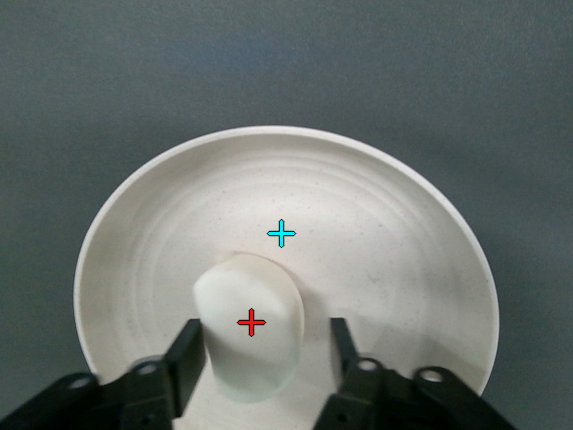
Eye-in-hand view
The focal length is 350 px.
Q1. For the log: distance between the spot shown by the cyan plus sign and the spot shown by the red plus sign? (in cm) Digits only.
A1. 4.6

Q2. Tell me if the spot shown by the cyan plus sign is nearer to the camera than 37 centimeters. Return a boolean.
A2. True

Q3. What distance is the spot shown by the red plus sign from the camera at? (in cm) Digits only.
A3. 14.7

